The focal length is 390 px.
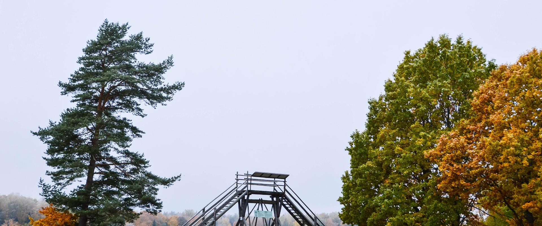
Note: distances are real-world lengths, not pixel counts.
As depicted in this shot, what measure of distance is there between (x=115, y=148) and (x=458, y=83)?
19782mm

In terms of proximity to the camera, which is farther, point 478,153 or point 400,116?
point 400,116

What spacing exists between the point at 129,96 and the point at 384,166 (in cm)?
1721

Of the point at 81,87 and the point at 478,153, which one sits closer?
the point at 478,153

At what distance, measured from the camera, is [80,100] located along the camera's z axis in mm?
25156

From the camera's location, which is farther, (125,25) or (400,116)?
(125,25)

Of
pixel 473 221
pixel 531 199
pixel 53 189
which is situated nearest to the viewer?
pixel 531 199

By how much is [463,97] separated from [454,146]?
379 cm

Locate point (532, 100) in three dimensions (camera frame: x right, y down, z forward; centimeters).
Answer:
(1004, -46, 1500)

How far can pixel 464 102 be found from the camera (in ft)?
60.5

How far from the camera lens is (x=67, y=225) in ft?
75.7

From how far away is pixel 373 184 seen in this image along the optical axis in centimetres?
2077

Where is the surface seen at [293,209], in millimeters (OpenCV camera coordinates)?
(1484, 6439, 26156)

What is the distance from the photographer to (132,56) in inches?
1041

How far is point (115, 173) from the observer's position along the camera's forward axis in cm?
2450

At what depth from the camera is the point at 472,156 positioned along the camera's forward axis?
15789 mm

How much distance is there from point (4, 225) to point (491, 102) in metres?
63.2

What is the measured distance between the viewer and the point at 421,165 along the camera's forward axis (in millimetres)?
18297

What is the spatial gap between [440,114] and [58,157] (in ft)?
70.6

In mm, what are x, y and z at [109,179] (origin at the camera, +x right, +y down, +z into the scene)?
(-10134, 4186, 24484)

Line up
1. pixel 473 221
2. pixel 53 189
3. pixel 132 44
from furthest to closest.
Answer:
1. pixel 132 44
2. pixel 53 189
3. pixel 473 221

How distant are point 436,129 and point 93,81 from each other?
2005 centimetres

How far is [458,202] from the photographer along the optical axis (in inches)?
677
